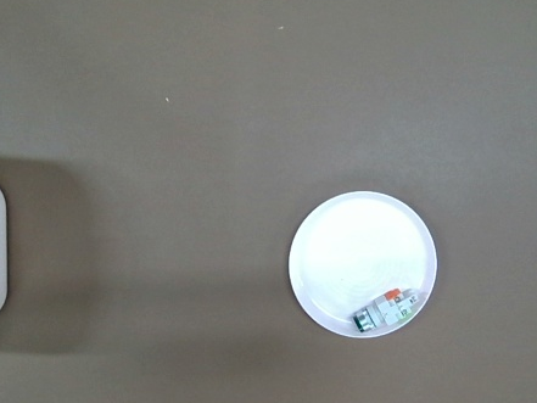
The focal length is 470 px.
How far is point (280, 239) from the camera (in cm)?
60.6
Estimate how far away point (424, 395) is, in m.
0.621
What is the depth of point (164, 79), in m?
0.589
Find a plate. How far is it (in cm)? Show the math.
Location: (362, 245)
Opposite edges: (289, 264), (436, 264)
Size in the image = 436 - 289 = 147 px
Physical size: about 18.5 cm
Distance = focal length * physical size / size in the image = 470 * 18.5 / 147 = 59.1 cm
